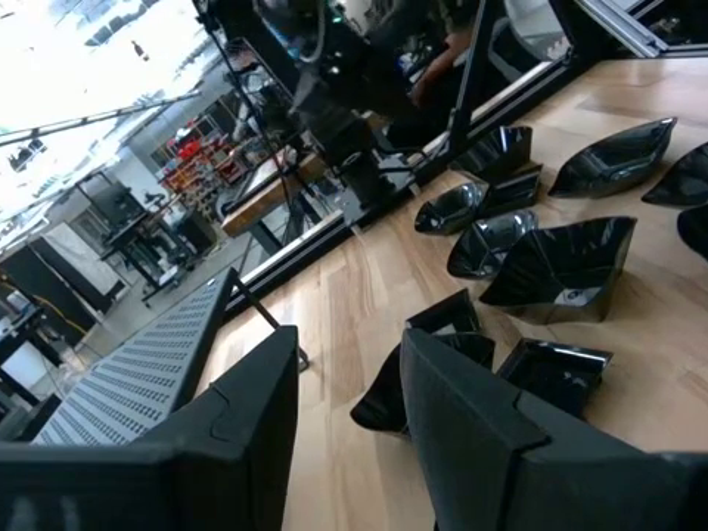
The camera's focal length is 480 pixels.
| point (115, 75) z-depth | 4.06 m. |
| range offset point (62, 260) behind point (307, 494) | 3.52 m. |
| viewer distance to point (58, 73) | 3.89 m. |
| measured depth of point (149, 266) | 4.24 m. |
